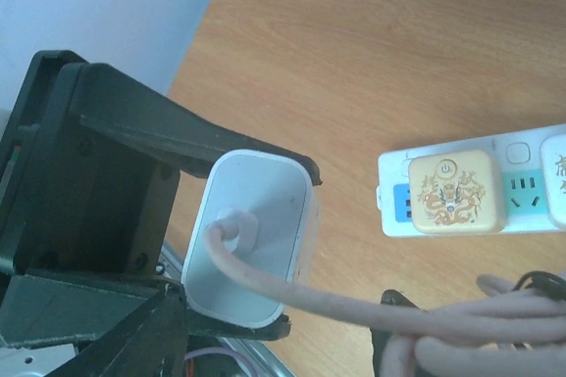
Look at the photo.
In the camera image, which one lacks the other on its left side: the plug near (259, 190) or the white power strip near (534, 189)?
the plug
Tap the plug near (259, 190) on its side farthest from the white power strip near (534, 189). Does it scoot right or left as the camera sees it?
right
